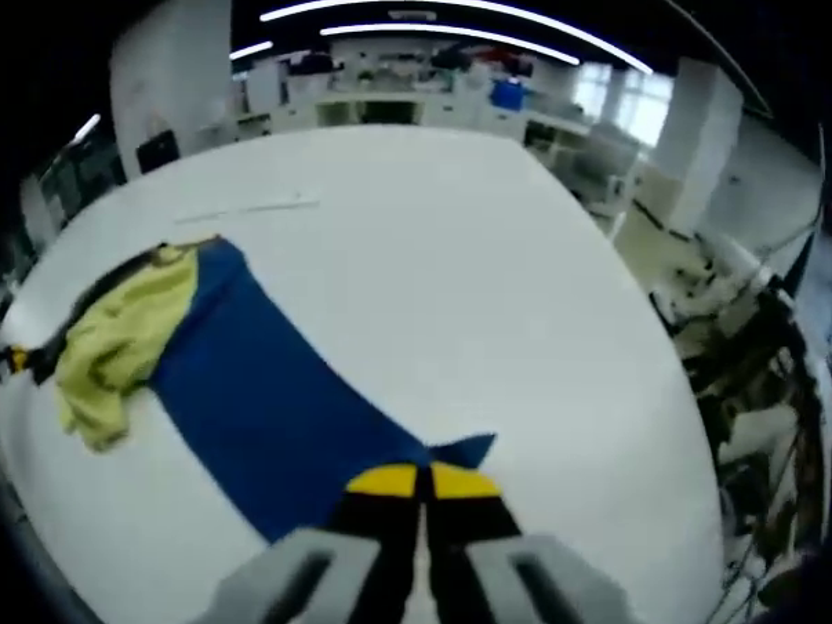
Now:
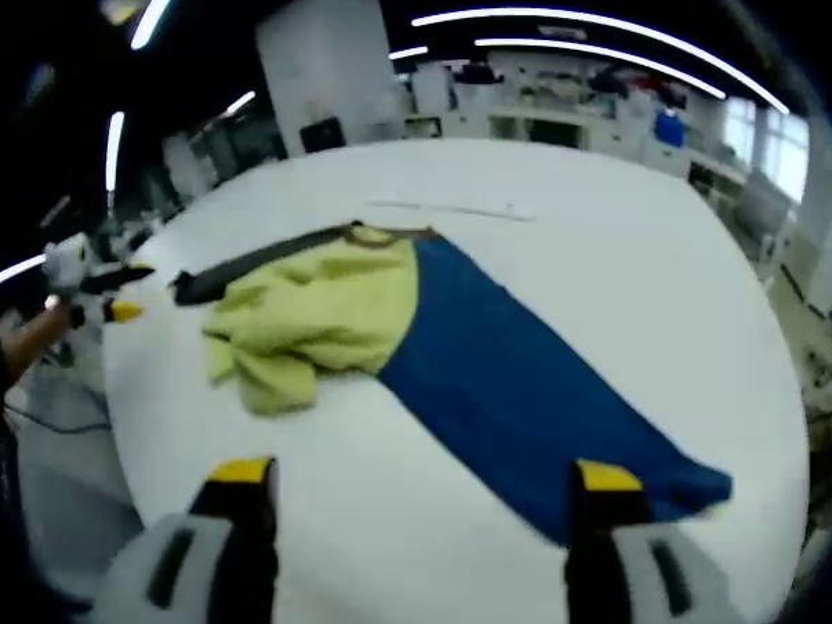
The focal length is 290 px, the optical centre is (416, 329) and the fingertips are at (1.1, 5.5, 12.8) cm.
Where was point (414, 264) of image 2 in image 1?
[194, 275]
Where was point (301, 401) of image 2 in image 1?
[118, 429]
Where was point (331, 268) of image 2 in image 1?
[135, 295]
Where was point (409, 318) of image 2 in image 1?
[176, 327]
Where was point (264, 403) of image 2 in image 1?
[95, 440]
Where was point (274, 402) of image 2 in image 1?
[100, 437]
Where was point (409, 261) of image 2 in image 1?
[190, 274]
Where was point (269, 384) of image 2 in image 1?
[95, 421]
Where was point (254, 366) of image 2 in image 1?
[84, 407]
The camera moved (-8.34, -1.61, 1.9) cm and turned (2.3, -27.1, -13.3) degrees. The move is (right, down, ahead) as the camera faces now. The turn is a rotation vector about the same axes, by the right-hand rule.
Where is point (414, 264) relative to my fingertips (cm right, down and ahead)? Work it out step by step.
Same point in image 1: (194, 275)
Lens distortion: too large to triangulate
Depth ≈ 31.7 cm
Right of the camera = (x − centre x) × depth / focal length = (414 − 416) × 31.7 / 290 = -0.2 cm
Down from the camera = (y − centre y) × depth / focal length = (264 − 329) × 31.7 / 290 = -7.1 cm
From the fingertips = (right, down, depth) − fingertips = (-0.2, -7.1, 31.7) − (1.1, 5.5, 12.8) = (-1.3, -12.6, 18.9) cm
Between the fingers? no
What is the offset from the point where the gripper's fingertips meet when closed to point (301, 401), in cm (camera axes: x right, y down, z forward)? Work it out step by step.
Same point in image 1: (118, 429)
Lens distortion: large, but it has little effect on this depth
Without the rotation = (118, 429) rotated by (-2.3, 27.1, 13.3) degrees = (305, 374)
Shift in y = 374 − 401 = -27 px
Pixels from centre = 374 − 329 = 45 px
Depth = (focal length × move down − pixels from centre × move ahead) / shift = (290 × (-1.61) − 45 × 1.9) / (-27) = (-466.9 − 85.5) / (-27) = -552.4 / (-27) = 20.5 cm
Right of the camera ≈ -8.8 cm
Down from the camera ≈ 5.5 cm
From the fingertips = (right, down, depth) − fingertips = (-8.8, 5.5, 20.5) − (1.1, 5.5, 12.8) = (-9.9, 0.0, 7.7) cm
Between the fingers? no
